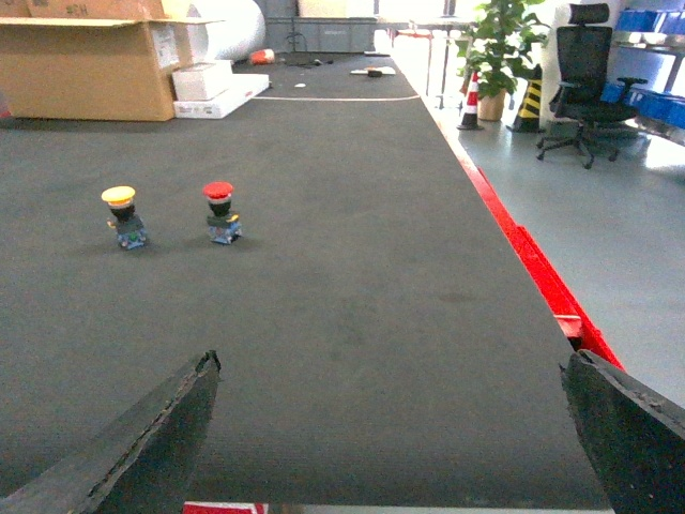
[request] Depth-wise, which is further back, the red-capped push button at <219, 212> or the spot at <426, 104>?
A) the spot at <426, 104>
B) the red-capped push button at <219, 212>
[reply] A
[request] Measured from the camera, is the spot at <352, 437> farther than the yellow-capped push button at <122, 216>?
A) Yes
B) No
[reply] B
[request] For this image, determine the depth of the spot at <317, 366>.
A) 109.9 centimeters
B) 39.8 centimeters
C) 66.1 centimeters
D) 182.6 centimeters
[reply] B
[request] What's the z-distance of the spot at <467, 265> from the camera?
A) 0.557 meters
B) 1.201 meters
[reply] A
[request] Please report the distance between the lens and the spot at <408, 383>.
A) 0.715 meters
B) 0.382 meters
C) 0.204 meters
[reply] B
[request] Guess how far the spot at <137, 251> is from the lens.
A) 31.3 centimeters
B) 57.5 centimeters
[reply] B
